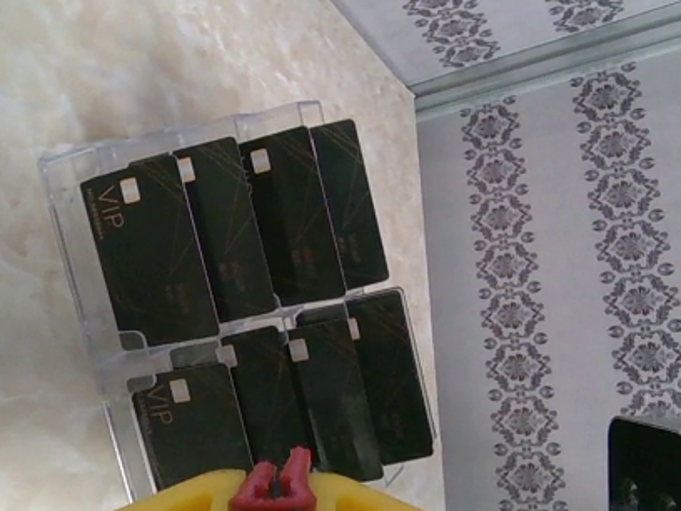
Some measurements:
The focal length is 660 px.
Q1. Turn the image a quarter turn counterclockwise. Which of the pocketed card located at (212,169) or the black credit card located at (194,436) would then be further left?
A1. The pocketed card

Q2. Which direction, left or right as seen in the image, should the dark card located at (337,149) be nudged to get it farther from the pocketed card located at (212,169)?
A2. Right

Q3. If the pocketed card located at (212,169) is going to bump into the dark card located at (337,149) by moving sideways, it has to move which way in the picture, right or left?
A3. Right

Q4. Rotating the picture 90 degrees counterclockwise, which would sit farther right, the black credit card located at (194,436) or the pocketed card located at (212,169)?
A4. The black credit card

